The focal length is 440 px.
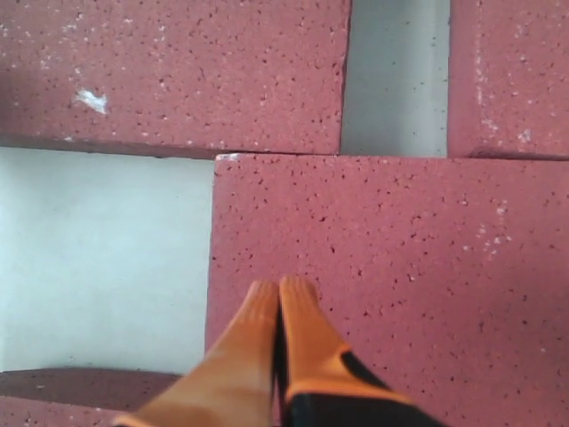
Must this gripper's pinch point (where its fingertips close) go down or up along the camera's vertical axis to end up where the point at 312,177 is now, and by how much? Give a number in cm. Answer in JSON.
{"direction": "up", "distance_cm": 4.0}

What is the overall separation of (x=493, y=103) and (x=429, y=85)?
57 millimetres

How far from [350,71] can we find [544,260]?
135mm

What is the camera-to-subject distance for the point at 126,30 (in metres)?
0.22

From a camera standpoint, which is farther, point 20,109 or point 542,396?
point 20,109

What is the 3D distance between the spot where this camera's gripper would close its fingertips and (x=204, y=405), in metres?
0.06

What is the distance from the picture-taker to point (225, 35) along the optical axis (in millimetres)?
208

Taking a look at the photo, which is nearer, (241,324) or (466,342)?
(241,324)

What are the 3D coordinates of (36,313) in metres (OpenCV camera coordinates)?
(-0.149, 0.071, 0.267)

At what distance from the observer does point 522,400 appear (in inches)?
7.06

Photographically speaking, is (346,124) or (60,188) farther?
(60,188)

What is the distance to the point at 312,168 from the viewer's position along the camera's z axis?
19.8 cm

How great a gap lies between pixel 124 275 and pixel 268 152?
12.4cm

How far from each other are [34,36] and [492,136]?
0.23 m

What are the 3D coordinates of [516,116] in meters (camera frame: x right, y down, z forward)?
(0.098, -0.033, 0.186)

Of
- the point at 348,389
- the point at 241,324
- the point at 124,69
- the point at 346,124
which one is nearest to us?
the point at 348,389

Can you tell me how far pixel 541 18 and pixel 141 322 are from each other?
25.3cm

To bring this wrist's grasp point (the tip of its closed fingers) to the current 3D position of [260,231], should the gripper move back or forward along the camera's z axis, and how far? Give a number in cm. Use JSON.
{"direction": "forward", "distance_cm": 7.9}

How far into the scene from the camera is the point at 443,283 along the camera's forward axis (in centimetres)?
18.6

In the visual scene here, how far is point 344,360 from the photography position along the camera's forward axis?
0.08 metres

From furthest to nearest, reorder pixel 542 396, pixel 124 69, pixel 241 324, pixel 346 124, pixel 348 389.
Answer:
pixel 346 124 → pixel 124 69 → pixel 542 396 → pixel 241 324 → pixel 348 389

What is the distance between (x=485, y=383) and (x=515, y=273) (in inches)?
1.84

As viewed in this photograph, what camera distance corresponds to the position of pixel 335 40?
20.0 cm

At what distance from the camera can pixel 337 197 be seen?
0.20 metres

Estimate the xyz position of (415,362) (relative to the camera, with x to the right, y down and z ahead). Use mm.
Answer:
(56, 71, 186)

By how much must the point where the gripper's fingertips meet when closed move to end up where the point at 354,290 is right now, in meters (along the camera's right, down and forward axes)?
(0.032, 0.010, 0.071)

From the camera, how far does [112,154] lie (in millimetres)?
266
